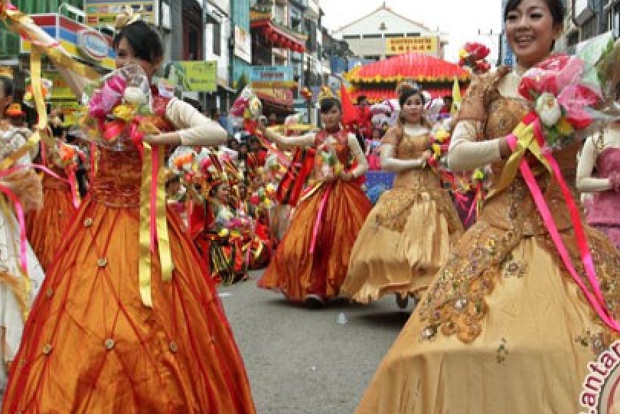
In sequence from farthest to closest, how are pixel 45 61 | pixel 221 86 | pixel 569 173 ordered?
pixel 221 86, pixel 45 61, pixel 569 173

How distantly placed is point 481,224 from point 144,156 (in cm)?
163

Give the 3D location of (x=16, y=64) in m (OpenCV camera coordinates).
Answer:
(-5.75, -2.80, 18.81)

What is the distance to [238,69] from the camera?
47.1m

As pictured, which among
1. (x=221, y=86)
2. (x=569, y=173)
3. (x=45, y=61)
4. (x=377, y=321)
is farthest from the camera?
(x=221, y=86)

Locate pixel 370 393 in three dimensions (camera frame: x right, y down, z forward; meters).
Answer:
(0.21, 0.64, 3.34)

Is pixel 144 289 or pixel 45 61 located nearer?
pixel 144 289

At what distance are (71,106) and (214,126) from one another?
1120 cm

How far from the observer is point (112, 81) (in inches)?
168

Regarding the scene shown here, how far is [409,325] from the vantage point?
3409 millimetres

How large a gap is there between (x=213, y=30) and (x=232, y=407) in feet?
126

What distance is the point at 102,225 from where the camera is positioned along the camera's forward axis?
4.39m

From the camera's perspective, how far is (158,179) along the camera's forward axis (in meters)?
4.43

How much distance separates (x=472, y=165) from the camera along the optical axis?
3.65 m

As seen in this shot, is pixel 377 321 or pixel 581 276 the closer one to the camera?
pixel 581 276

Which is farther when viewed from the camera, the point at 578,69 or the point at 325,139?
the point at 325,139

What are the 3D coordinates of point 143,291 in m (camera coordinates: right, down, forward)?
(-0.72, 0.36, 4.16)

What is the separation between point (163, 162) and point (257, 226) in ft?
31.1

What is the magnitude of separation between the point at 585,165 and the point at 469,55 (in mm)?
1086

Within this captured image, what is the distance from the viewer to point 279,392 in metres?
5.89

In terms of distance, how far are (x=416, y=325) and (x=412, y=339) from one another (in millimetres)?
62

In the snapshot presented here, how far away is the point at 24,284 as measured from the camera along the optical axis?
616cm

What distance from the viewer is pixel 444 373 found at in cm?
316
